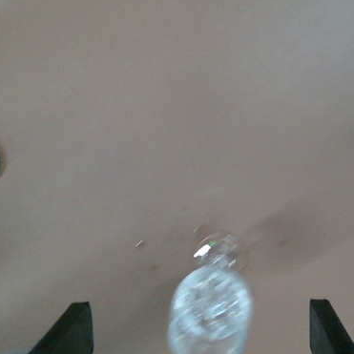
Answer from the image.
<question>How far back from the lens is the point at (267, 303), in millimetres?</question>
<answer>502 millimetres</answer>
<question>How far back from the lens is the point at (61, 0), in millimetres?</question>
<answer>497 millimetres</answer>
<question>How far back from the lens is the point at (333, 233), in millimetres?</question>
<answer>473 millimetres</answer>
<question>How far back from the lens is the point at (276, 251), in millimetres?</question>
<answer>490 millimetres</answer>
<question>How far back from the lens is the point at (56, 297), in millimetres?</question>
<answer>556 millimetres</answer>
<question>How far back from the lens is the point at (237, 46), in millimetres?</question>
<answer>464 millimetres</answer>
